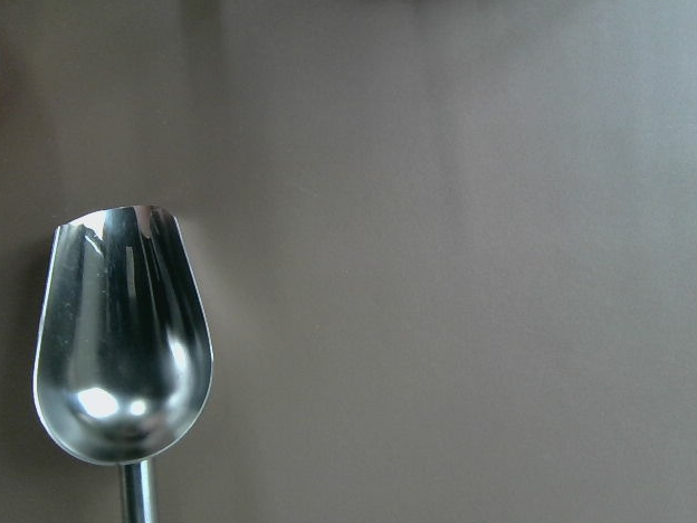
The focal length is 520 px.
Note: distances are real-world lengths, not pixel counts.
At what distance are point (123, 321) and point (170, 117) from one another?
13.0 centimetres

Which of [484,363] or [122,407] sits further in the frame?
[484,363]

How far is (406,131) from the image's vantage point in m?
0.34

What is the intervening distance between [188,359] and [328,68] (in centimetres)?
20.3

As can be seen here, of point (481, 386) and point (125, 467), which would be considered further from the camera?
point (481, 386)

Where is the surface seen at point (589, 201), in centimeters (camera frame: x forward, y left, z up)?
(34.8, -16.2, 4.0)

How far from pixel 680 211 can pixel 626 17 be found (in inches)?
5.45

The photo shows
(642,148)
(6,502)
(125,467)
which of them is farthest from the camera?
(642,148)

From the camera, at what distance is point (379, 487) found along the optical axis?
0.34 m

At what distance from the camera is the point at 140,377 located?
0.995ft

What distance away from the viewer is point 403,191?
33.9cm

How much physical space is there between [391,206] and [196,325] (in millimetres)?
143

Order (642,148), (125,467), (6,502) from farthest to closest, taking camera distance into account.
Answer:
(642,148)
(6,502)
(125,467)

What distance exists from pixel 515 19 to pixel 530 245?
152 mm

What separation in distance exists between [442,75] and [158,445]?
0.29 m

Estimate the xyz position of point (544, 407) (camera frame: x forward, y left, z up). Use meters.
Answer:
(0.345, -0.131, -0.097)

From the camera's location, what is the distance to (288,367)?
0.33m

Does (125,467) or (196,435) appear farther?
(196,435)

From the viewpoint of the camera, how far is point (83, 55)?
325 millimetres

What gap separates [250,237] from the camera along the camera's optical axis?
33.2 cm

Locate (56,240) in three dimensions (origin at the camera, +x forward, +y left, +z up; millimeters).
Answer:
(301, 170, 12)

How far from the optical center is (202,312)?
11.58 inches

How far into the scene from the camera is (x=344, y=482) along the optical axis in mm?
334
